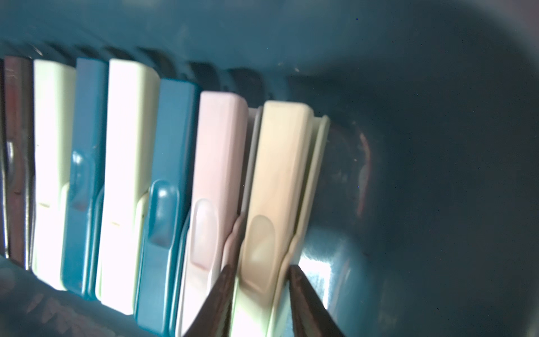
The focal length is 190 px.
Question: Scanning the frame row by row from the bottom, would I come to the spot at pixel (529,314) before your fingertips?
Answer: yes

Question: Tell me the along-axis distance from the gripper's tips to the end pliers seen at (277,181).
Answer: 1.2 cm

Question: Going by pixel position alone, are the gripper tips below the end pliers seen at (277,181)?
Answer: yes

